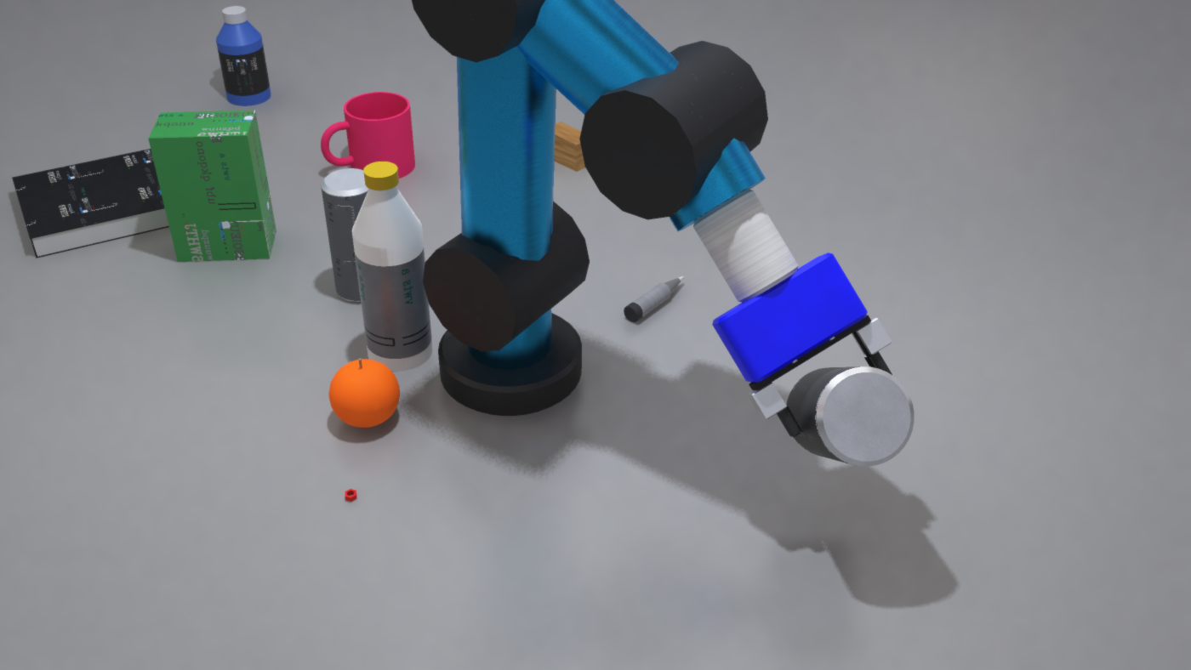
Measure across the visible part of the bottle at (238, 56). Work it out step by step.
True size ≈ 5.9 cm
Opposite edges: (219, 60), (263, 52)
Apparent size = √((263 - 219)² + (60 - 52)²) = 45 px
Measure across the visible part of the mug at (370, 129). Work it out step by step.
True size ≈ 9.4 cm
Opposite edges: (334, 123), (413, 138)
Apparent size = √((413 - 334)² + (138 - 123)²) = 80 px
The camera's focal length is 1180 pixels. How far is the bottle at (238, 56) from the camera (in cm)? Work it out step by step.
Depth = focal length × true size / apparent size = 1180 × 5.9 / 45 = 154.7 cm
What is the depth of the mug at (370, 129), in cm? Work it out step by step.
Depth = focal length × true size / apparent size = 1180 × 9.4 / 80 = 138.7 cm
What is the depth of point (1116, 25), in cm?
187.0
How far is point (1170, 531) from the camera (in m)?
0.983
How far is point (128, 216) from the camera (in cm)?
131.9
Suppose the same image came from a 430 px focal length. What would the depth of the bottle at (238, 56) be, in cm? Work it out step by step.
Depth = focal length × true size / apparent size = 430 × 5.9 / 45 = 56.4 cm
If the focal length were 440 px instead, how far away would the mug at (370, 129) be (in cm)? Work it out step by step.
Depth = focal length × true size / apparent size = 440 × 9.4 / 80 = 51.7 cm
